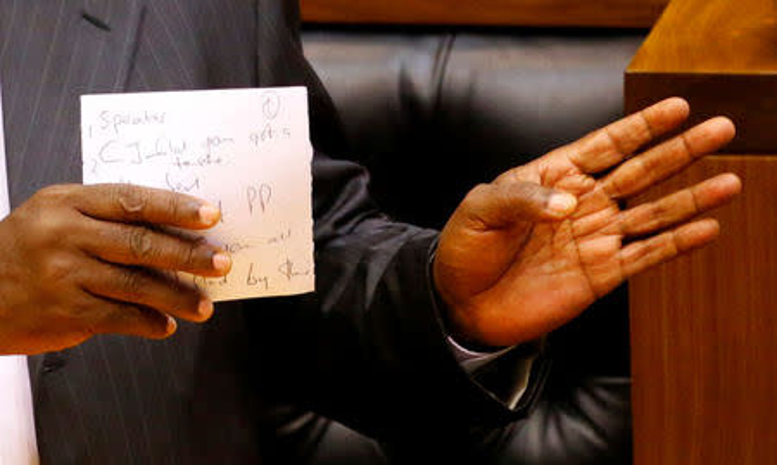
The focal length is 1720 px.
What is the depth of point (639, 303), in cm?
70.2
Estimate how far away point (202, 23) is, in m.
0.896
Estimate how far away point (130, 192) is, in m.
0.689
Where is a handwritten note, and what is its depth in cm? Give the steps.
Position in the image: (220, 173)
Endpoints: (85, 95), (311, 242)
Apparent span = sqrt((311 - 85)^2 + (242 - 95)^2) = 270 px
Physical span: about 11.5 cm
Distance from the camera = focal length * physical span / apparent span = 1720 * 11.5 / 270 = 73.3 cm
